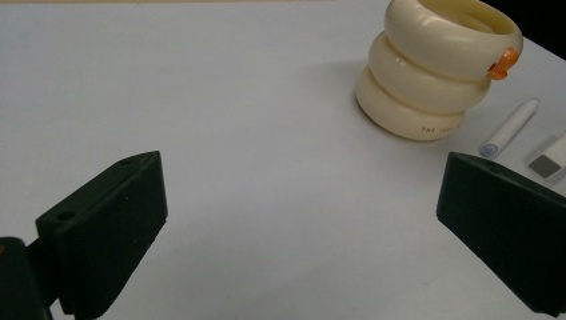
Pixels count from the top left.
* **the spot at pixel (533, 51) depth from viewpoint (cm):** 47
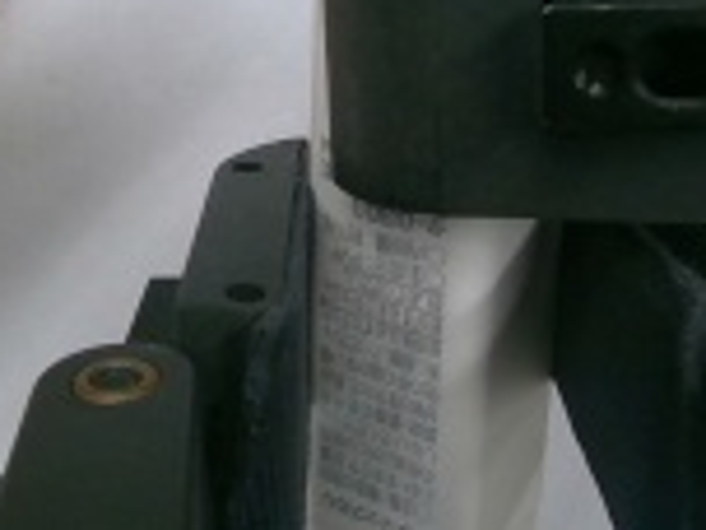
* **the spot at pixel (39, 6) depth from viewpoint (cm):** 21
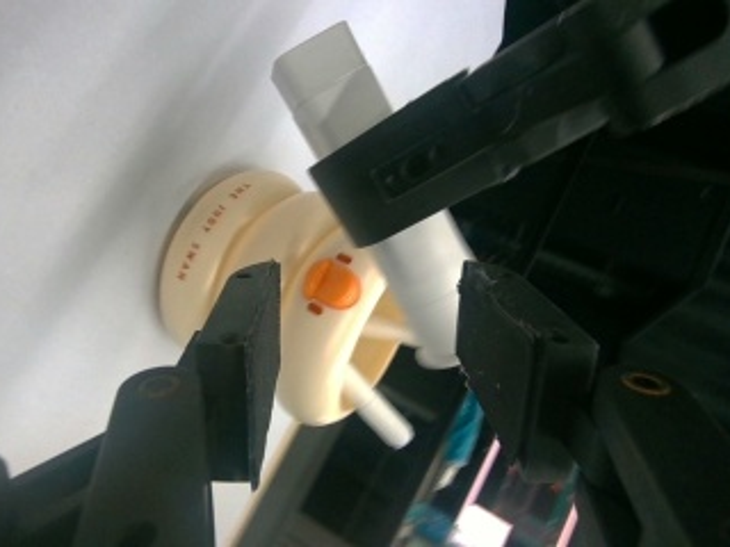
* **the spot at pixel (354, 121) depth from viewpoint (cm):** 12
